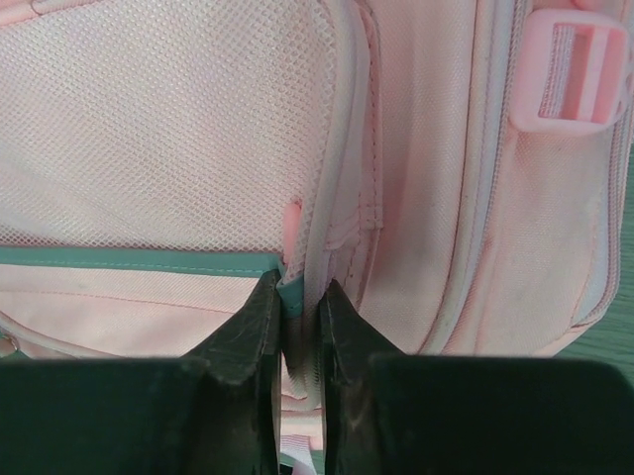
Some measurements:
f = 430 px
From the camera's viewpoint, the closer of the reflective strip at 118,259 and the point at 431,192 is the point at 431,192.
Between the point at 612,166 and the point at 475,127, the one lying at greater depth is the point at 612,166.
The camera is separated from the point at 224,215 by 144 mm.
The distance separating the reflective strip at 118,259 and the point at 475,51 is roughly 143 mm.
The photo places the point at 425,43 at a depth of 117 mm.
